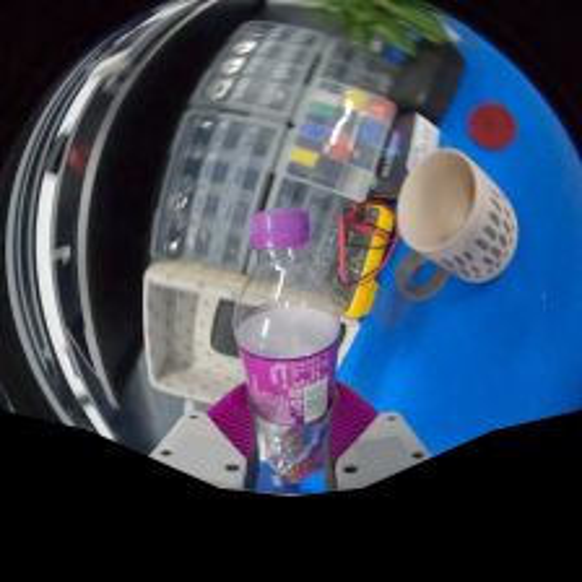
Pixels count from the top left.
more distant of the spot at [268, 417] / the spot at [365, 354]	spot at [365, 354]
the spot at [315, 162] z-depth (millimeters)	292
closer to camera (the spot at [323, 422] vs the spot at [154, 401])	spot at [323, 422]
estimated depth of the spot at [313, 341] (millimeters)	95
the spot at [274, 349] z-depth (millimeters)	94
